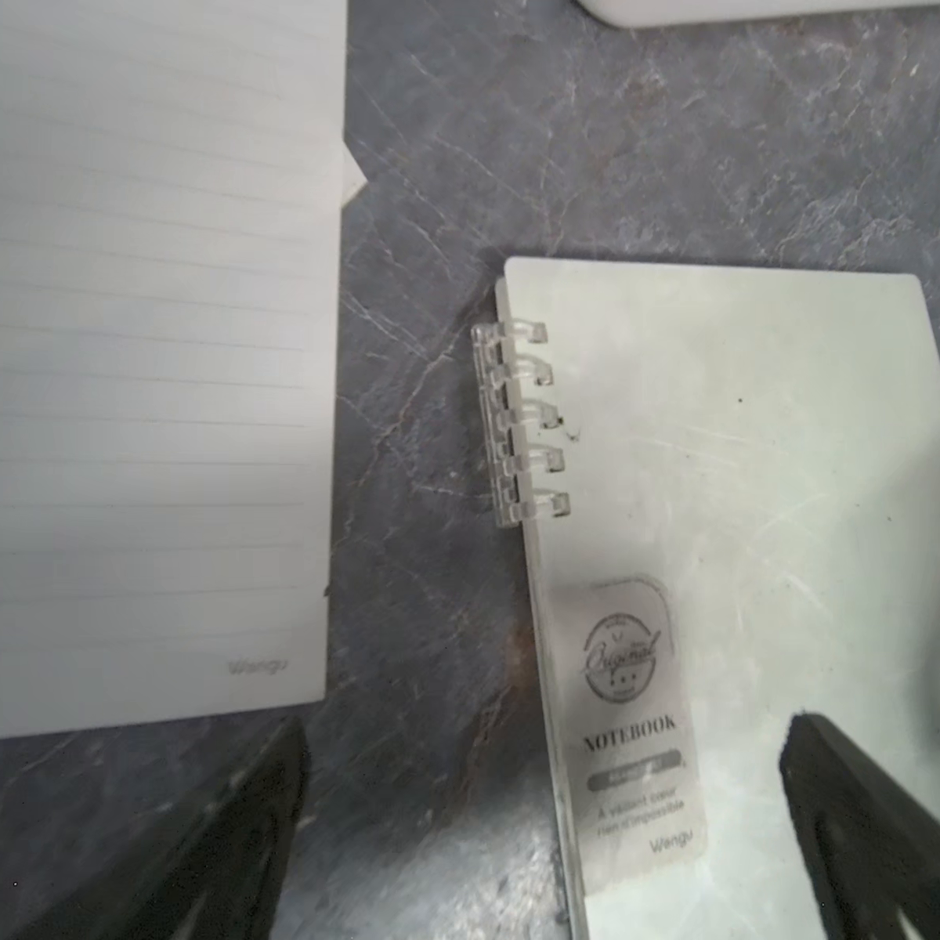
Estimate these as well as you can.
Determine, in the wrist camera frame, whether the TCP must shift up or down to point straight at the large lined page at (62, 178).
up

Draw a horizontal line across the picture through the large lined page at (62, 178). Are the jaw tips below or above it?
below

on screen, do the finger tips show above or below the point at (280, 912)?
above

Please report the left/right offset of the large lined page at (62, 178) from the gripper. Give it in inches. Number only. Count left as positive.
+3.8

